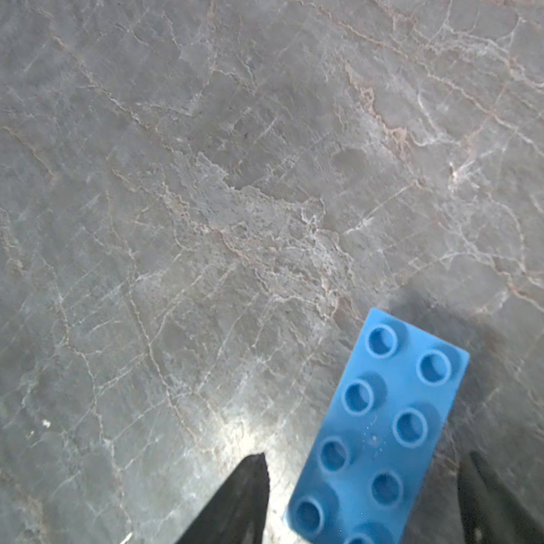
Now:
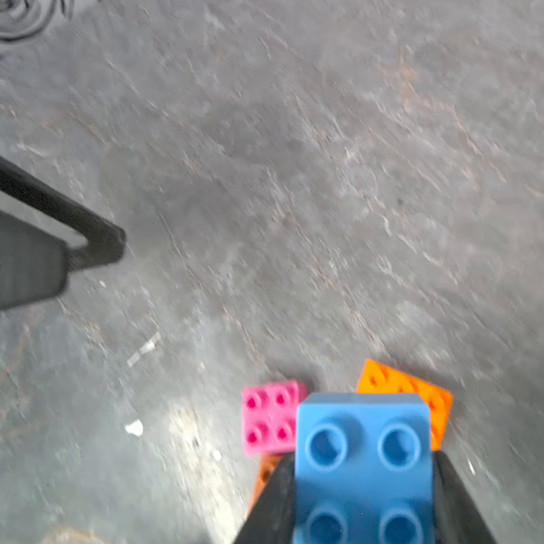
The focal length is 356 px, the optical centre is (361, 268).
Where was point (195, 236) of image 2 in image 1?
[185, 341]
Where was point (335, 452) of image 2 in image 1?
moved
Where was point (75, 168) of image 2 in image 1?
[13, 216]
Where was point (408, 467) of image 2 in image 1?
moved
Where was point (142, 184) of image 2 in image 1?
[103, 242]
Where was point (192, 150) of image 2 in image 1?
[176, 179]
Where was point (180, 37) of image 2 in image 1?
out of view
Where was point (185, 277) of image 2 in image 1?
[170, 423]
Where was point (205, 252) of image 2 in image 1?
[202, 374]
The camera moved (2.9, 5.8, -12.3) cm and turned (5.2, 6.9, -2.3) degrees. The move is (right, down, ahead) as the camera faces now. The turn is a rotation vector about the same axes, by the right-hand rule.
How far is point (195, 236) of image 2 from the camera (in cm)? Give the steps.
Same point in image 1: (185, 341)
Lens distortion: small
With the camera's turn undone = (185, 341) rotated by (-5.2, -6.9, 2.3) degrees = (119, 373)
Disparity in y = 373 - 236 = 137 px
Pixels from centre = 373 - 268 = 105 px
Depth = (focal length × move down - pixels from centre × move ahead) / disparity = (356 × 5.8 - 105 × (-12.3)) / 137 = (2064.8 - (-1291.5)) / 137 = 3356.3 / 137 = 24.5 cm
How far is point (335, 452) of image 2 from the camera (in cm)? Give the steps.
Same point in image 1: it moved, so can't triangulate
Depth by eye ≈ 8.3 cm
